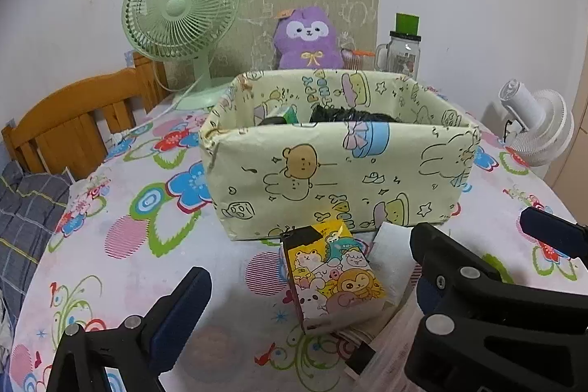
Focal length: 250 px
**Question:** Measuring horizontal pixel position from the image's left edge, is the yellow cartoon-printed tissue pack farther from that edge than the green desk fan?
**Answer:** yes

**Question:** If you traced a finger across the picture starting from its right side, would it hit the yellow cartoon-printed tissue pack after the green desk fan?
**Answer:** no

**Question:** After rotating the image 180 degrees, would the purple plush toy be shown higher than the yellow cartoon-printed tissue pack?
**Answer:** no

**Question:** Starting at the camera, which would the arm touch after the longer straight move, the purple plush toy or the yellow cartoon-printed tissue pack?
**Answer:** the purple plush toy

